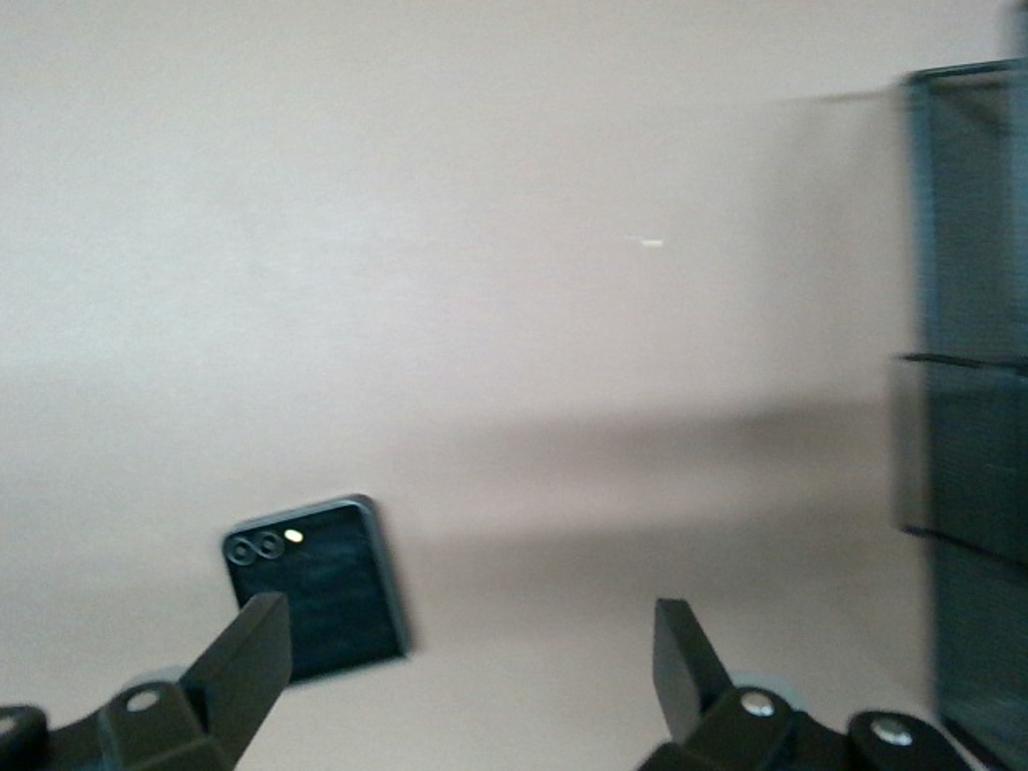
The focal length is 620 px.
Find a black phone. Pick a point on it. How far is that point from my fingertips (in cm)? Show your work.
Where the fingertips would meet: at (477, 614), depth: about 16.4 cm
Black phone: at (315, 587), depth: about 30.7 cm
Forward = object depth - fingertip depth = 30.7 - 16.4 = 14.3 cm
Right of the fingertips: about -9.0 cm
Down from the fingertips: about 3.9 cm
Distance = sqrt(forward^2 + right^2 + down^2) = sqrt(14.3^2 + (-9.0)^2 + 3.9^2) = 17.3 cm
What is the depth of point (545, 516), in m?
0.312
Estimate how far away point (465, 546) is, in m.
0.311
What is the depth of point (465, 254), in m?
0.302
